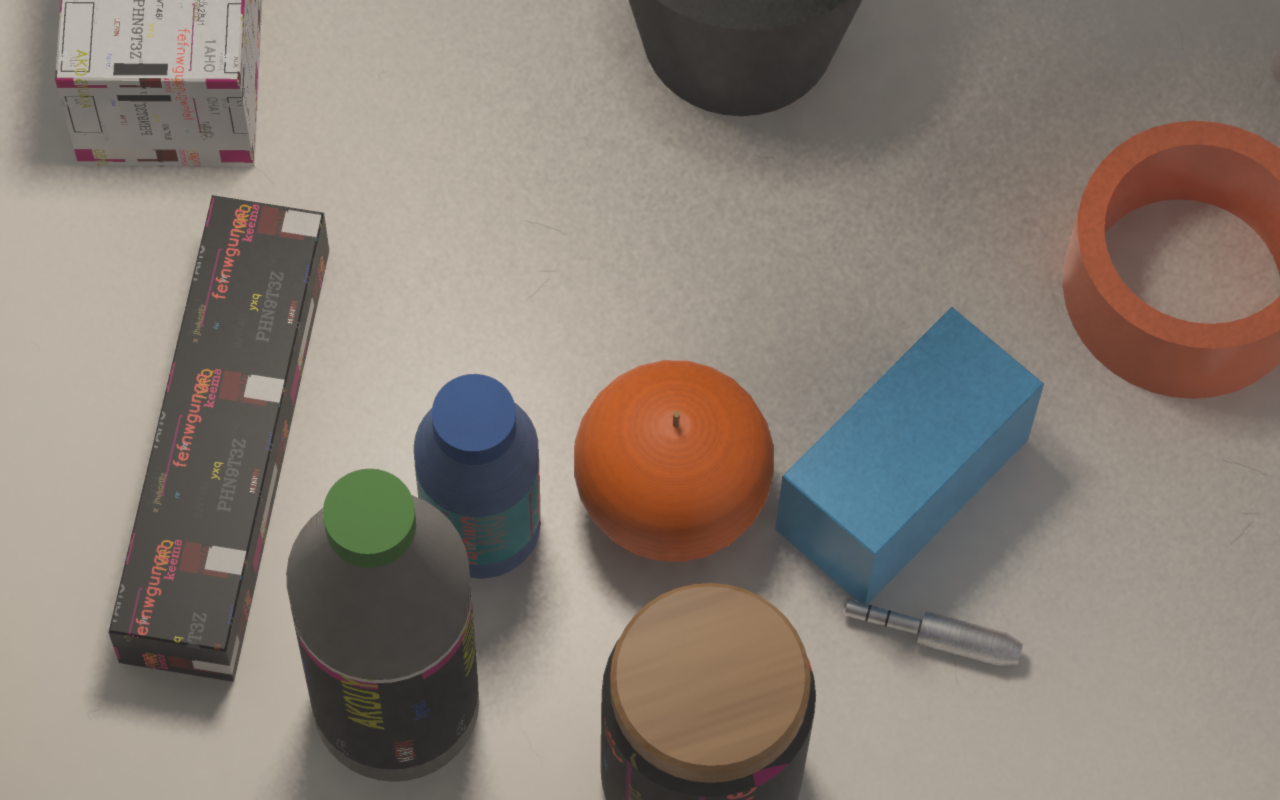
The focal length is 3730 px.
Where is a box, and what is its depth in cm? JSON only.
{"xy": [220, 440], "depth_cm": 139.9}
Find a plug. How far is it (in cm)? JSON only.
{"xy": [945, 633], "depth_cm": 139.7}
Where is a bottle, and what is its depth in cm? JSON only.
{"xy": [482, 471], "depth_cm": 133.7}
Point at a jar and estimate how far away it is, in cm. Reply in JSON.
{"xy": [706, 700], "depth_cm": 128.1}
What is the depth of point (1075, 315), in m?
1.45
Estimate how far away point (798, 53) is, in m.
1.43
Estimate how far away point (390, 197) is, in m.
1.48
